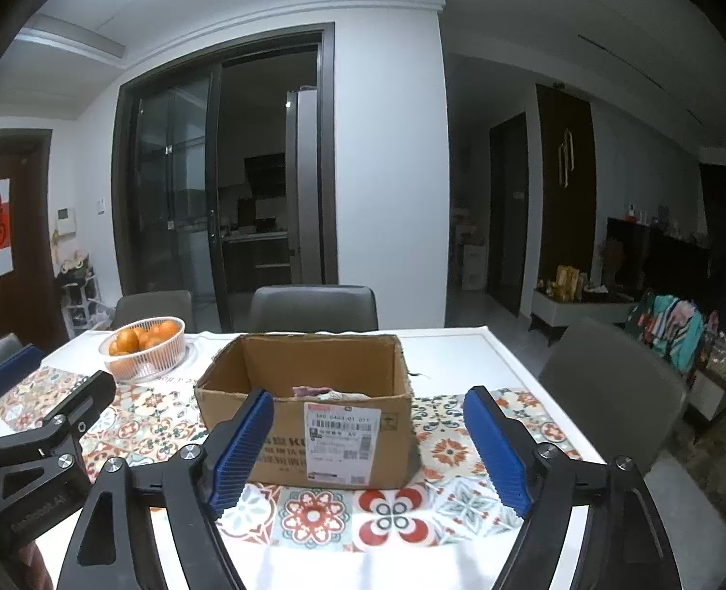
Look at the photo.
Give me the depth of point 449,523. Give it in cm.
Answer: Point 449,523 sits about 25.3 cm away.
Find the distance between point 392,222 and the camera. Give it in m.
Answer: I'd say 1.496 m.
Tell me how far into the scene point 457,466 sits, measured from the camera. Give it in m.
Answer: Looks like 0.338 m.
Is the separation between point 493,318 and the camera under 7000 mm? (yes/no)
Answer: Yes.
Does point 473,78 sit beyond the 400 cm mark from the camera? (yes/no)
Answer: No.
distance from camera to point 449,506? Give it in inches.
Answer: Roughly 10.9 in from the viewpoint.
